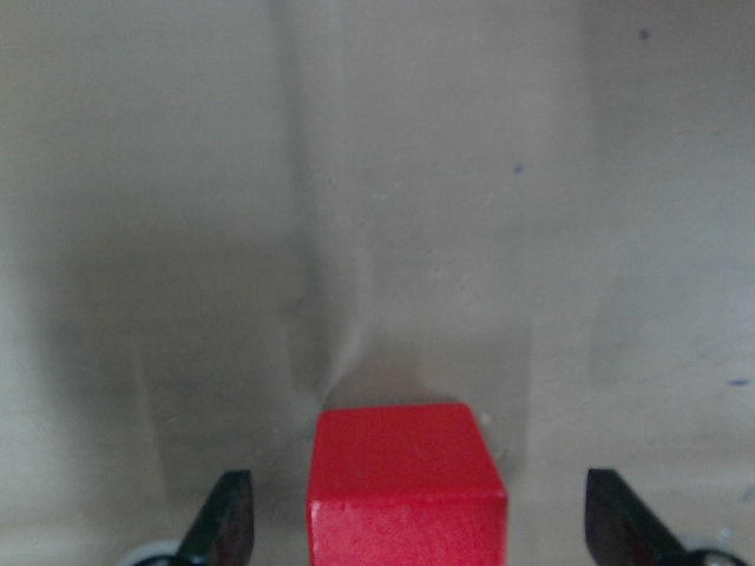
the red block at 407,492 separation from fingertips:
0.5 cm
